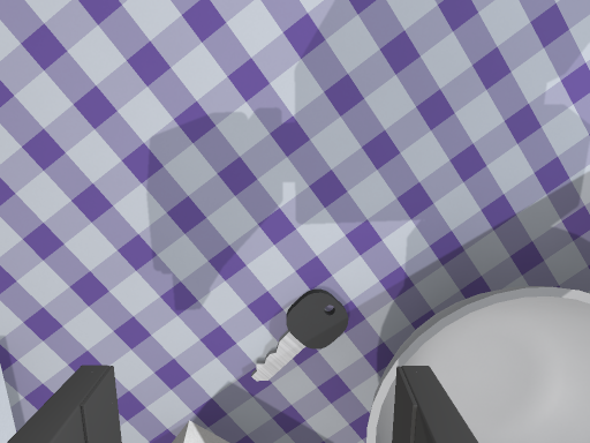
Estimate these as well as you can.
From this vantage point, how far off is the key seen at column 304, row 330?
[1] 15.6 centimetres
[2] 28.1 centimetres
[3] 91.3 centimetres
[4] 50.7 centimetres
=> 1
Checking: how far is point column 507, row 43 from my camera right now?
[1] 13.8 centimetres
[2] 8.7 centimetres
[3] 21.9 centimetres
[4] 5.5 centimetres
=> 1
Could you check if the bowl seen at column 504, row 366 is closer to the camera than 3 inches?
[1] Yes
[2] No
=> 2
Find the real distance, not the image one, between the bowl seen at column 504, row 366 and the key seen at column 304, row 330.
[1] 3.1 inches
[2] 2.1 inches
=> 1
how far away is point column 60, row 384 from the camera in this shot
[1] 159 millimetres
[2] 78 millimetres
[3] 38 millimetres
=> 1
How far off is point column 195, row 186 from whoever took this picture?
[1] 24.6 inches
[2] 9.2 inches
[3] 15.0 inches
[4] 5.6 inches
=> 4
